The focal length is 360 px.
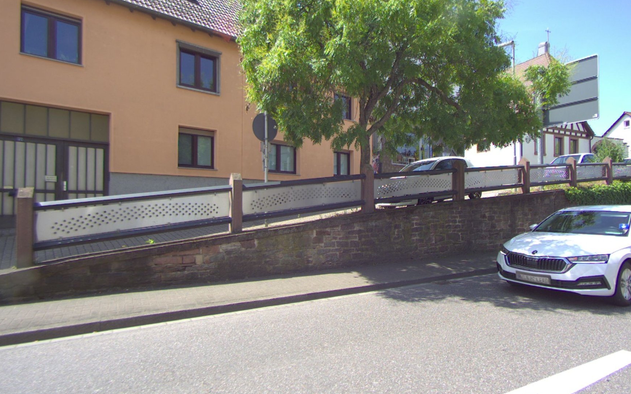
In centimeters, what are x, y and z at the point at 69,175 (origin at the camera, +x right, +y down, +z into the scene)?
(-686, -58, 999)

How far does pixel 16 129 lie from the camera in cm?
925

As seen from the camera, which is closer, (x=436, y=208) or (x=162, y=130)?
(x=436, y=208)

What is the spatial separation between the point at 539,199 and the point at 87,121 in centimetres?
1391

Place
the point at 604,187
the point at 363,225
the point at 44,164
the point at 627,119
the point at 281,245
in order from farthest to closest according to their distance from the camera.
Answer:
the point at 627,119 → the point at 604,187 → the point at 44,164 → the point at 363,225 → the point at 281,245

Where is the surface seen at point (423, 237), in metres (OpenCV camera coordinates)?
(2.69, 0.98, 8.92)

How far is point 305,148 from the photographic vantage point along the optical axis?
15.1 meters

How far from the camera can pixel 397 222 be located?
27.9 feet

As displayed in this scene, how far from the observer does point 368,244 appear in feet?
26.5

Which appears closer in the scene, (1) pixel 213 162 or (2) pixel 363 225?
(2) pixel 363 225

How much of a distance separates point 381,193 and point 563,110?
7.30 m

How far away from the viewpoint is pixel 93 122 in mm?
10356

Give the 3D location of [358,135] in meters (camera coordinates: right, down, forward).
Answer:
(0.87, -1.20, 7.29)

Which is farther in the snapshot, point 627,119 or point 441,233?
point 627,119

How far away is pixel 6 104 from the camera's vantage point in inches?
360

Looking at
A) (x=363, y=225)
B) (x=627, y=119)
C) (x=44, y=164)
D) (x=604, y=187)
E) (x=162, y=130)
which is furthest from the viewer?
(x=627, y=119)

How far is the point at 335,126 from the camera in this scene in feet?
23.7

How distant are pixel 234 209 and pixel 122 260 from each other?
206cm

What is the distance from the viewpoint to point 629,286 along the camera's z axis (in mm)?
5453

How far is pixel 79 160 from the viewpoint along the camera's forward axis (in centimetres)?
1011

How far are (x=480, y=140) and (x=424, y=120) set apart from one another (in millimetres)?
2698

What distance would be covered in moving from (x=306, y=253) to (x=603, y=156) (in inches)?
575

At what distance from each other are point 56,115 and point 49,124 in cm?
32
